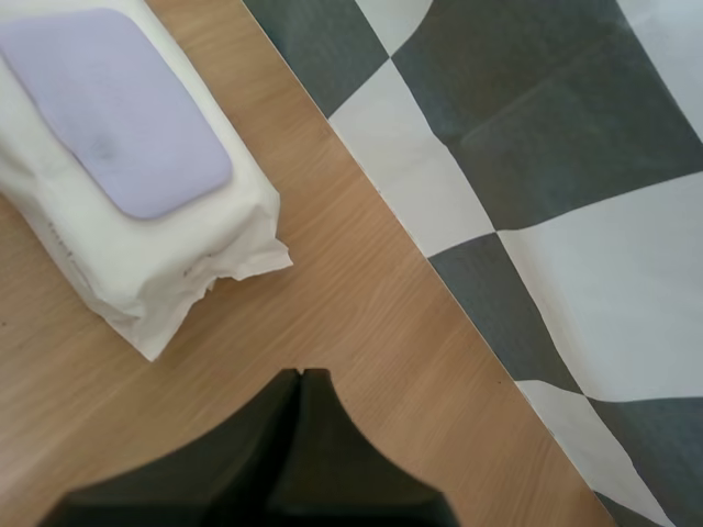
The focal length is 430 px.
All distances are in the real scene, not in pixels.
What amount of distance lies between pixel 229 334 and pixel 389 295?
14.3 centimetres

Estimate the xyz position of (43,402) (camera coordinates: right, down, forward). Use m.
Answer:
(-0.162, 0.070, 0.219)

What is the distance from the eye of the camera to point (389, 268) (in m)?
0.377

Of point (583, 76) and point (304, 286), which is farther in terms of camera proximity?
point (304, 286)

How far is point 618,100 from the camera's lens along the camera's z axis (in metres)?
0.209

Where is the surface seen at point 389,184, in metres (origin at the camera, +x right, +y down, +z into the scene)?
(0.032, -0.075, 0.387)

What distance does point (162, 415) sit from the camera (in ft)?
0.805

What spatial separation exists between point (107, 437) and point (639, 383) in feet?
1.157

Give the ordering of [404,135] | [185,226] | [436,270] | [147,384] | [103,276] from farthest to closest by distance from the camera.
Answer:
1. [436,270]
2. [404,135]
3. [147,384]
4. [185,226]
5. [103,276]

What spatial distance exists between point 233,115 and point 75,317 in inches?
7.42

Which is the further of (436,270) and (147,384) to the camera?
(436,270)

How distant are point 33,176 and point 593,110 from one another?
278mm

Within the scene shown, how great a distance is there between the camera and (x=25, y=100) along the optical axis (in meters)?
0.192

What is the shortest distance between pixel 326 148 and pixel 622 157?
23.0cm

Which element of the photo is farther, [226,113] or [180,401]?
[226,113]

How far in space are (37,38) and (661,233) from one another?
33.5 cm

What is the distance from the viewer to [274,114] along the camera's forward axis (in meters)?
0.356

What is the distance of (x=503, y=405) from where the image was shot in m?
0.391

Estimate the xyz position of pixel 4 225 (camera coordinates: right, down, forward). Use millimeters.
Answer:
(-186, -23, 225)

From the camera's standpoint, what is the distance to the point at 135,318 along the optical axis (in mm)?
218

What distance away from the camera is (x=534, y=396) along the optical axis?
0.418 meters

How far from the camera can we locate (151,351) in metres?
0.239

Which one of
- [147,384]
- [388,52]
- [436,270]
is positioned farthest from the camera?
[436,270]
